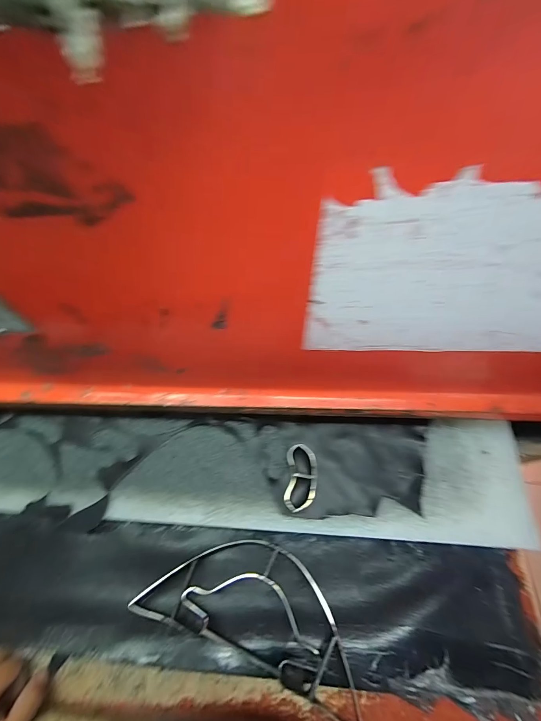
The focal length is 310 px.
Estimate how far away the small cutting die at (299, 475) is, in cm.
39.6
